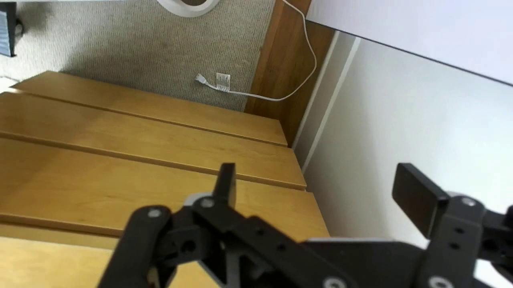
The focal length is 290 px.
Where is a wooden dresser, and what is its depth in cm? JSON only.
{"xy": [113, 148], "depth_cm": 66.8}
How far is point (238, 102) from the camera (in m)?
1.18
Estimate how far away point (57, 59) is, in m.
1.05
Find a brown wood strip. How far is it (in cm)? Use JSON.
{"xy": [59, 86], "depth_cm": 92.2}
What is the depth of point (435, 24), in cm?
48.1
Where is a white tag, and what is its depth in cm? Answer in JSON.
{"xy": [221, 77], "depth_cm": 113.4}
